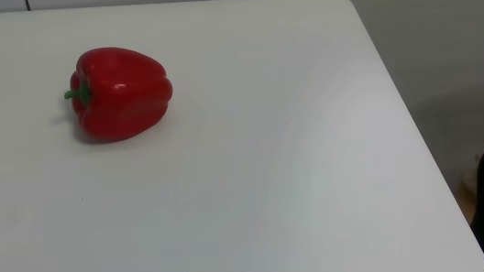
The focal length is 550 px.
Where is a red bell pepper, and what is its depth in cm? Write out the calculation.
Pixel: (120, 92)
Endpoints: (70, 79), (164, 112)
Apparent size = sqrt((164 - 70)^2 + (112 - 79)^2) = 100 px
Actual size ≈ 9.1 cm
Depth = focal length * actual size / apparent size = 550 * 9.1 / 100 = 50.0 cm
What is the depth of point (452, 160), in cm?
109.6
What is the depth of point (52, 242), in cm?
45.2
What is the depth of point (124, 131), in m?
0.52
